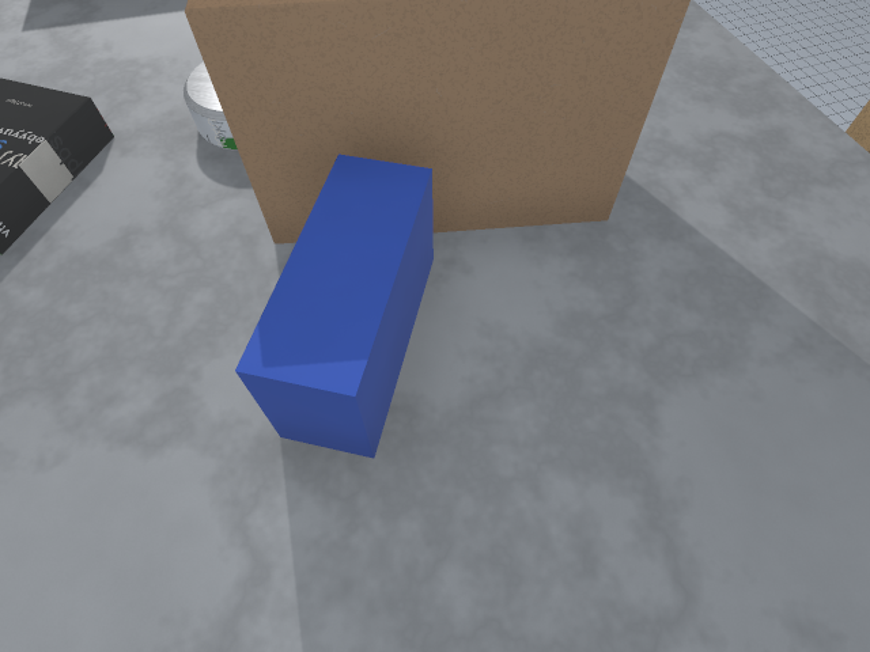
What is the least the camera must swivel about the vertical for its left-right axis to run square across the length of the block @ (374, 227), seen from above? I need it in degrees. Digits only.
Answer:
14
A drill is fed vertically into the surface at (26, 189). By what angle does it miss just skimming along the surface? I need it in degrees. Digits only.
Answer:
0
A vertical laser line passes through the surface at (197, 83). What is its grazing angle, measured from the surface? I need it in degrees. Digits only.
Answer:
90
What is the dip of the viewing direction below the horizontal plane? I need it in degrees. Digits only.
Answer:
58
